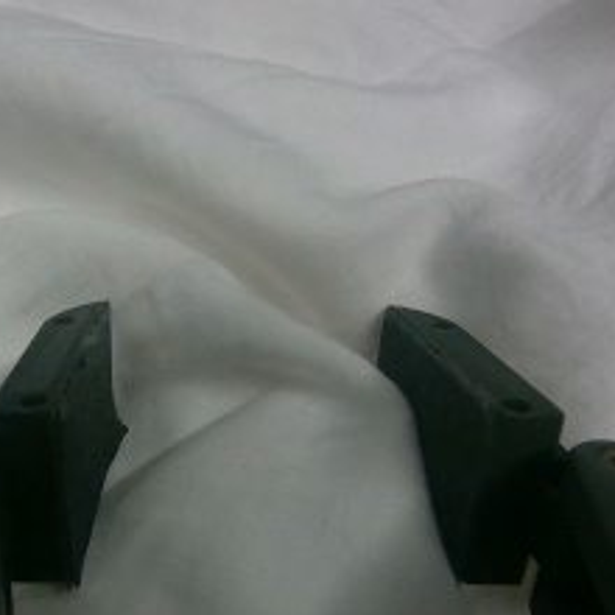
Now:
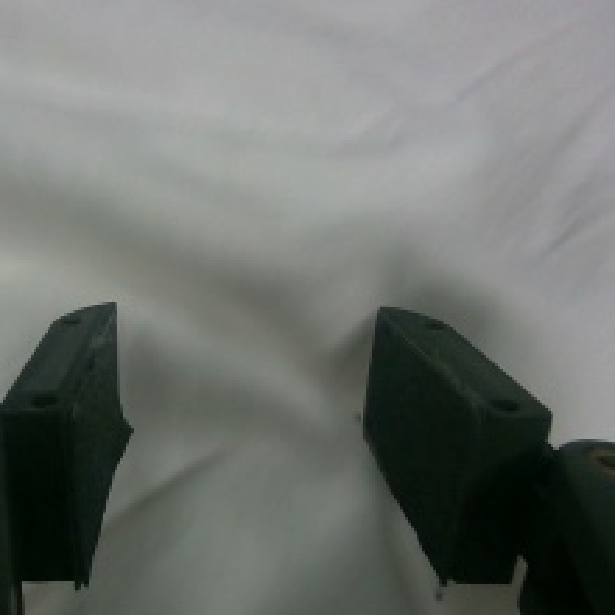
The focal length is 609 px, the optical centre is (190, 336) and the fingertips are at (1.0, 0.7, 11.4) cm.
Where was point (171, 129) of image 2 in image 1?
[207, 67]
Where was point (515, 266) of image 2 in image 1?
[557, 226]
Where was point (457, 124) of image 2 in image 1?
[506, 69]
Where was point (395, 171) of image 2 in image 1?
[441, 114]
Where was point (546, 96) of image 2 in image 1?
[598, 43]
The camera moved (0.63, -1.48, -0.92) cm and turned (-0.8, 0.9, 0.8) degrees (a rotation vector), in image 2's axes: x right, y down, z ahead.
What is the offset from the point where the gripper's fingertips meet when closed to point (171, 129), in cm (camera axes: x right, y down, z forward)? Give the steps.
Match in image 1: (207, 67)
Lens distortion: small
Corrected for the turn = (207, 67) rotated by (0.8, -0.9, -0.8) degrees = (194, 57)
Disparity in y = 57 − 129 = -72 px
Pixels from centre = 57 − 336 = -279 px
Depth = (focal length × move down − pixels from centre × move ahead) / disparity = (609 × (-1.48) − (-279) × (-0.92)) / (-72) = (-901.32 − 256.68) / (-72) = -1158 / (-72) = 16.1 cm
Right of the camera = (x − centre x) × depth / focal length = (171 − 190) × 16.1 / 609 = -0.5 cm
Down from the camera = (y − centre y) × depth / focal length = (129 − 336) × 16.1 / 609 = -5.5 cm
Offset = (right, down, depth) − fingertips = (-0.5, -5.5, 16.1) − (1.0, 0.7, 11.4) = (-1.5, -6.2, 4.7) cm
Would closing now pinch that exact spot? no
